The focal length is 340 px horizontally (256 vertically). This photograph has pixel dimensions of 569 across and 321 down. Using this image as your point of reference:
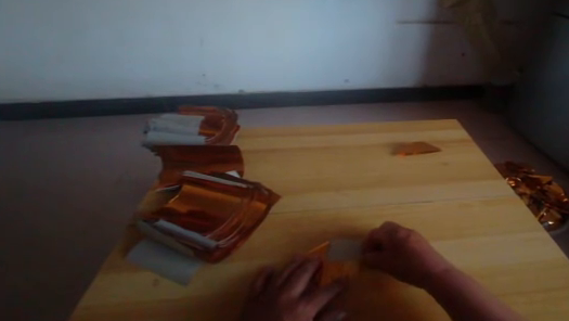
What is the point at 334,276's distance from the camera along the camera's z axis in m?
0.460

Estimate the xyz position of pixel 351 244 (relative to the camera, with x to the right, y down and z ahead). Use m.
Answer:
(0.096, 0.154, 0.496)

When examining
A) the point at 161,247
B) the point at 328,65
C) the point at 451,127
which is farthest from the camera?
the point at 328,65

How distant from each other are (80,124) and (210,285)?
1.756 meters

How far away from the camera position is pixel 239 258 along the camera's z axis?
50.3cm

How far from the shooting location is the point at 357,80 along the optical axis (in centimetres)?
170.0

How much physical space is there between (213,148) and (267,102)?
4.218ft

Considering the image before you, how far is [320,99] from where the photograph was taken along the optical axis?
1860 mm

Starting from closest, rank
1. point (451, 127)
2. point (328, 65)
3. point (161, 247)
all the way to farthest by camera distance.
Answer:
point (161, 247), point (451, 127), point (328, 65)

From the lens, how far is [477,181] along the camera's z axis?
55.8 cm

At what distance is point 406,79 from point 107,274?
67.20 inches

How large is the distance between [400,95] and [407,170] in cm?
137.8

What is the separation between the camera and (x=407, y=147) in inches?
25.80

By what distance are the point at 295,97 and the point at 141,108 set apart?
0.761 meters

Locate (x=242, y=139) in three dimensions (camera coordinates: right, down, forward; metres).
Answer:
(-0.081, -0.060, 0.750)

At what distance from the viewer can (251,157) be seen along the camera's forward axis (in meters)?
0.699

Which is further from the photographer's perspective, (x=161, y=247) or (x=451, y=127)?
(x=451, y=127)

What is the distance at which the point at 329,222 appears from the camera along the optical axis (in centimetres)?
53.5

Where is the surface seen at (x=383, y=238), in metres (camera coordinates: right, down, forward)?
(0.123, 0.130, 0.434)

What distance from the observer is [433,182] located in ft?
1.858

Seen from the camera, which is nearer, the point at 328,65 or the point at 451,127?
the point at 451,127

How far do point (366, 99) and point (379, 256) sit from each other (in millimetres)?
1601
